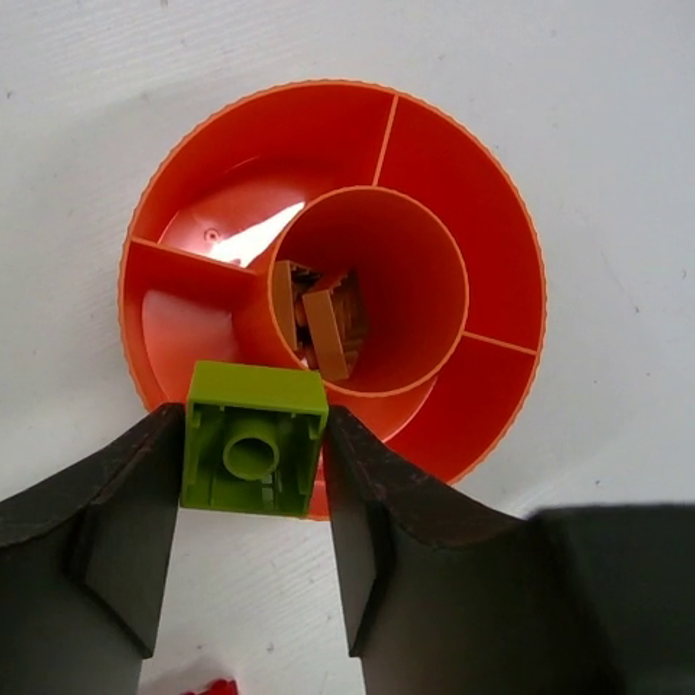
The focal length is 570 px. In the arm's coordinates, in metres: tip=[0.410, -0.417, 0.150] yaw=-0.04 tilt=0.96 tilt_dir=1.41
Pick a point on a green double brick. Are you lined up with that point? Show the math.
Green double brick: pixel (257, 419)
Going straight down, the gripper lands at: (249, 417)
Offset right in the picture ≈ 0.000 m
Offset up in the picture ≈ 0.000 m
Picture right, in the arm's axes = (cos(yaw), sin(yaw)) = (cos(-0.04), sin(-0.04)) = (0.999, -0.040)
Picture up, in the arm's axes = (-sin(yaw), cos(yaw)) = (0.040, 0.999)
Move = offset right × picture right + offset up × picture up = 0.000 × (0.999, -0.040) + 0.000 × (0.040, 0.999) = (0.000, 0.000) m
Target = tip + move = (0.410, -0.417) + (0.000, 0.000) = (0.410, -0.417) m
Distance to move = √(0.000² + 0.000²) = 0.000 m
Lined up (within 0.02 m)? 0.000 < 0.02, so yes
